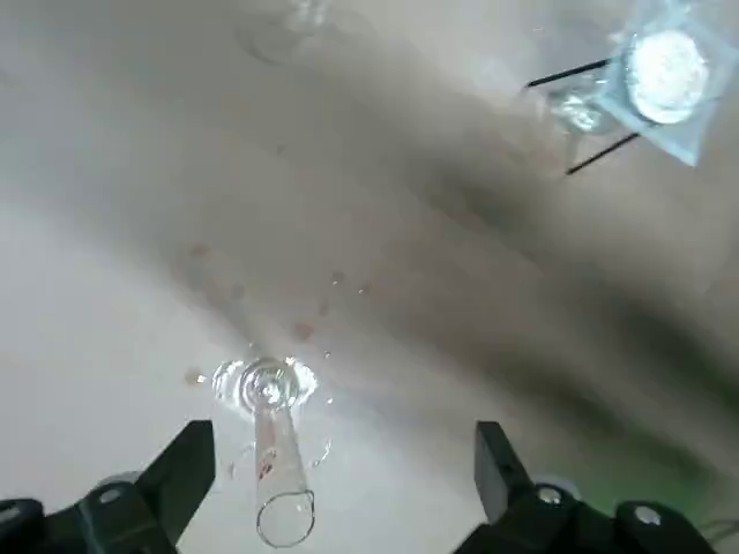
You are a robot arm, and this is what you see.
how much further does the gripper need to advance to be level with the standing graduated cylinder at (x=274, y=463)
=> ~112 millimetres.
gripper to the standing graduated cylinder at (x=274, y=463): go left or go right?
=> Left.
